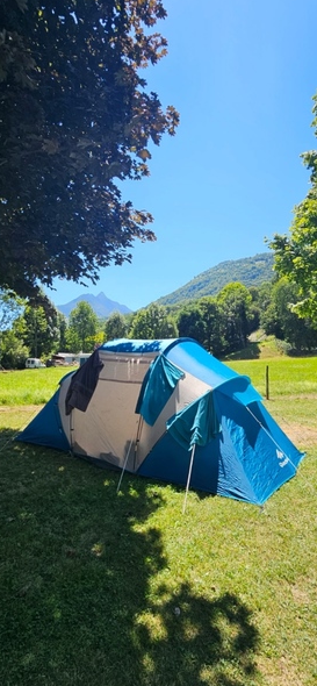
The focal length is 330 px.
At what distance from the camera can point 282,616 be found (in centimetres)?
325

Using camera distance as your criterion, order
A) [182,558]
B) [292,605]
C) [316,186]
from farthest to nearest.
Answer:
1. [316,186]
2. [182,558]
3. [292,605]

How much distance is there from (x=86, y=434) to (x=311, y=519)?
14.2ft

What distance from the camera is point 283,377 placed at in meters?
24.4

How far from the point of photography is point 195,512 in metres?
5.05

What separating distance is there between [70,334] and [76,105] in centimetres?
7082

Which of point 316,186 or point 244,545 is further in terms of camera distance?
point 316,186

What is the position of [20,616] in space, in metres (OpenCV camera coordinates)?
(-1.30, 2.56, 3.16)

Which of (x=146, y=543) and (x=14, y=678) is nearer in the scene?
(x=14, y=678)

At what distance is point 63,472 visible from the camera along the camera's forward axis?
21.4 feet

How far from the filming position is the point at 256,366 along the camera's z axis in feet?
113

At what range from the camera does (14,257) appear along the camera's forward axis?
21.2 feet

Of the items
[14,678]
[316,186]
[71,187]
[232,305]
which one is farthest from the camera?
[232,305]

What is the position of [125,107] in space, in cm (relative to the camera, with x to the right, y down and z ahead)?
(-55, -399, 544)

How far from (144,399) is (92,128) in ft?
15.1

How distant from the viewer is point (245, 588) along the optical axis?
11.8 ft

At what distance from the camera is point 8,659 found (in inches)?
108

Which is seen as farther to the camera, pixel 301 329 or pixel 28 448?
pixel 301 329

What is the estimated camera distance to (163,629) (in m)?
3.05

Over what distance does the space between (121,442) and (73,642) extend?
143 inches

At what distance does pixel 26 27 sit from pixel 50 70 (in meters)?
0.62

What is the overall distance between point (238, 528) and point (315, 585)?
115cm

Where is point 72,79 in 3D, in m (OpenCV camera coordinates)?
(-1.36, -4.17, 5.06)
